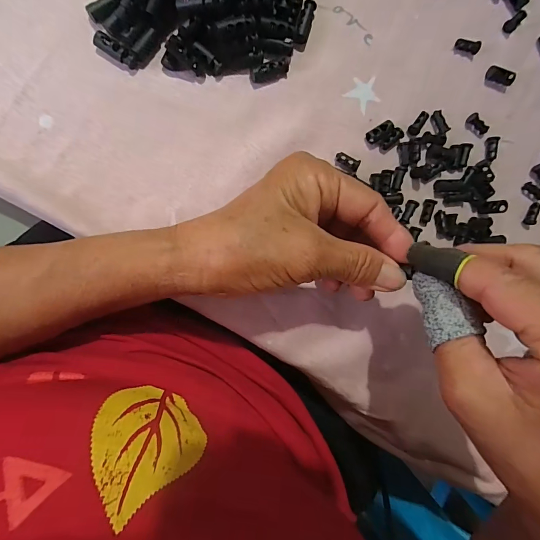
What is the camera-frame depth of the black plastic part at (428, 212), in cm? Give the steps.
Edge pixels: (431, 199), (421, 226)
Physical size across the line of sight ≈ 2.1 cm
Size in pixels = √((431 − 421)² + (226 − 199)²) = 29 px
Focal length ≈ 340 px
Distance = focal length × physical size / size in pixels = 340 × 2.1 / 29 = 24.6 cm
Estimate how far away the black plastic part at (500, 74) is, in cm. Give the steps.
Edge pixels: (486, 71), (514, 80)
Physical size across the line of sight ≈ 2.1 cm
Size in pixels = √((514 − 486)² + (80 − 71)²) = 29 px
Distance = focal length × physical size / size in pixels = 340 × 2.1 / 29 = 24.6 cm
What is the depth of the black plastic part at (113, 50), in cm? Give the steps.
Edge pixels: (93, 37), (138, 68)
Physical size across the line of sight ≈ 3.3 cm
Size in pixels = √((138 − 93)² + (68 − 37)²) = 55 px
Distance = focal length × physical size / size in pixels = 340 × 3.3 / 55 = 20.4 cm
